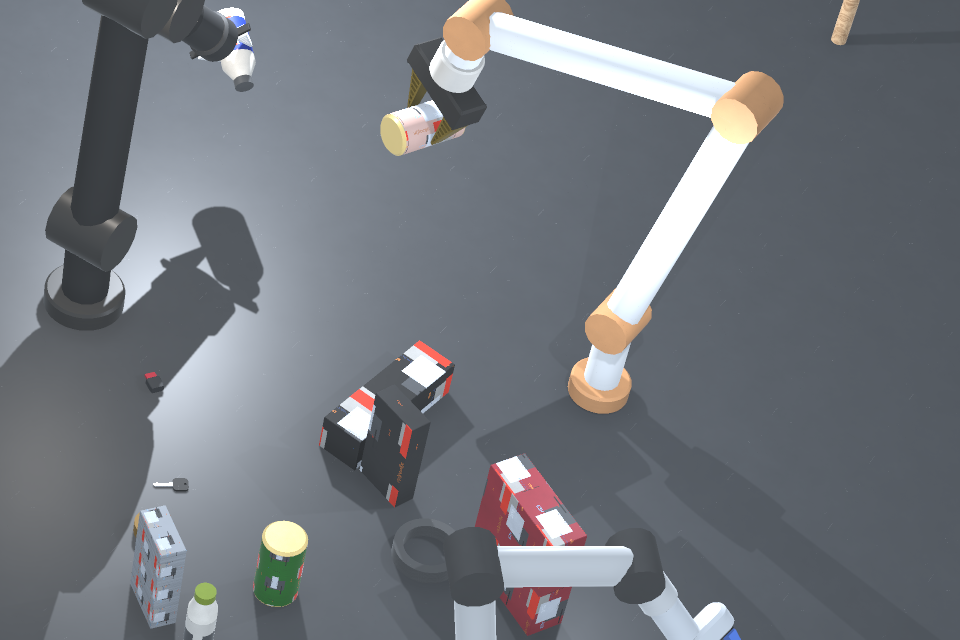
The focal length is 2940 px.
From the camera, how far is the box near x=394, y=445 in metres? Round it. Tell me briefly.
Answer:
4.3 m or so.
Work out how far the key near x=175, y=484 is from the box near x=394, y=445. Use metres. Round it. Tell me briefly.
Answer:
Estimated: 0.3 m.
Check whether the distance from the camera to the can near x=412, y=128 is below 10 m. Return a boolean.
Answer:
true
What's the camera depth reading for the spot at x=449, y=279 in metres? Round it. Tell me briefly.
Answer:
It's about 4.8 m away.
